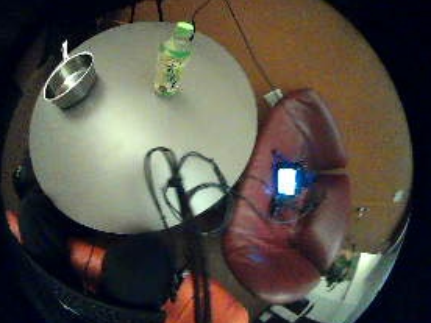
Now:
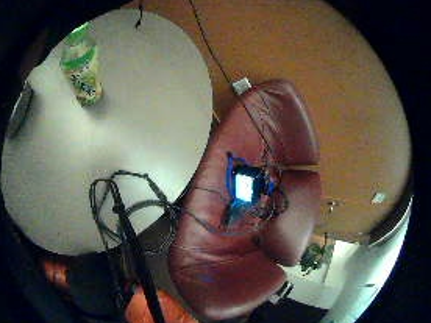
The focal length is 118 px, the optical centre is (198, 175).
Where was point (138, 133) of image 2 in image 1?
[207, 125]
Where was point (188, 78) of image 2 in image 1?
[238, 89]
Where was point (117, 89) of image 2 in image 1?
[188, 90]
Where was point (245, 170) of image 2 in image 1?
[287, 165]
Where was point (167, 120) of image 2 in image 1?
[227, 119]
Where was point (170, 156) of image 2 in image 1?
[230, 147]
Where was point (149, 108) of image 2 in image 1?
[214, 108]
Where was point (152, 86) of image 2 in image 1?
[214, 92]
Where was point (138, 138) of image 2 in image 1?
[207, 129]
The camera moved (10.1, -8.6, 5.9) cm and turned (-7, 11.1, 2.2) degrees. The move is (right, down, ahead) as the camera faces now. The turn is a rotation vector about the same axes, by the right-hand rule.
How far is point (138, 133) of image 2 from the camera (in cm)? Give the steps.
Same point in image 1: (207, 125)
Lens distortion: too large to triangulate
Depth ≈ 25.3 cm
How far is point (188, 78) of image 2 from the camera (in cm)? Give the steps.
Same point in image 1: (238, 89)
Lens distortion: too large to triangulate
Depth ≈ 29.9 cm
